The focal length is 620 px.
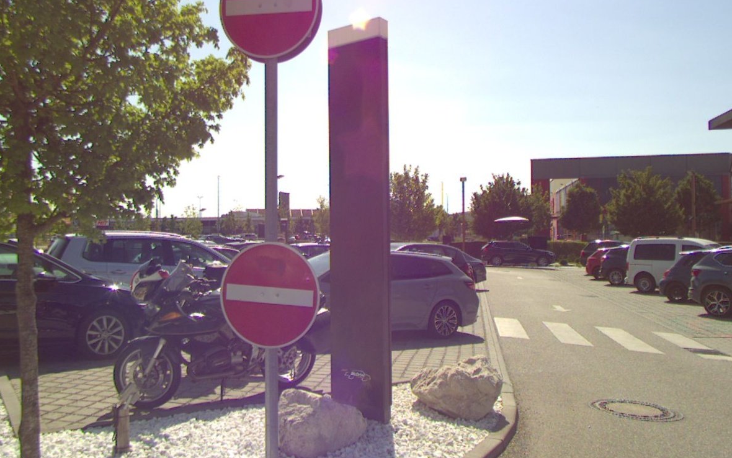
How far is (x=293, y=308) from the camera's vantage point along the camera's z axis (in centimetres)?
590

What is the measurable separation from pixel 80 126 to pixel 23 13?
2.51 ft

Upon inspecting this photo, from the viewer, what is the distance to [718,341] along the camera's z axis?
11310 mm

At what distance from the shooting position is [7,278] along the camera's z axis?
8.19 meters

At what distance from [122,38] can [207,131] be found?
105 cm

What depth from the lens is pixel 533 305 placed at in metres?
16.7

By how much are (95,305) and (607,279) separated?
977 inches

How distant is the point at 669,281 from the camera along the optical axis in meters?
18.7

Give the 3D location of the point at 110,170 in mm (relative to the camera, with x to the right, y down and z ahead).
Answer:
(-1452, -322, 3373)

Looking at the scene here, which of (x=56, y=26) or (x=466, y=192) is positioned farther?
(x=466, y=192)

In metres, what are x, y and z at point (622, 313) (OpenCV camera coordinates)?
(5.94, 1.89, 15.09)

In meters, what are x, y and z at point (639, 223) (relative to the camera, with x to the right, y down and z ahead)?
(19.28, -0.43, 45.81)

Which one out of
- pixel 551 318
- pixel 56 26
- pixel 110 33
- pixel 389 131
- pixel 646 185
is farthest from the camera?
pixel 646 185

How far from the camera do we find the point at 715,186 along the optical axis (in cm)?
7515

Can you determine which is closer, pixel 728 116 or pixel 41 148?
pixel 41 148

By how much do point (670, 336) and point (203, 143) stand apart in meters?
10.6

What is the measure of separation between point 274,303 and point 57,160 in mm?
3101

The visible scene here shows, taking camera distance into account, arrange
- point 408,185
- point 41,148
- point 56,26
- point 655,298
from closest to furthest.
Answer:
point 56,26 → point 41,148 → point 655,298 → point 408,185

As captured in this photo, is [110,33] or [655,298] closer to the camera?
[110,33]

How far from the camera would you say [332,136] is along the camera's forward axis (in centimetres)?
488

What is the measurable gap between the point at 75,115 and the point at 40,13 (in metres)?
0.75

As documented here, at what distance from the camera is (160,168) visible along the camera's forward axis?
414cm

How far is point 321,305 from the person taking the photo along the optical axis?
5.54m
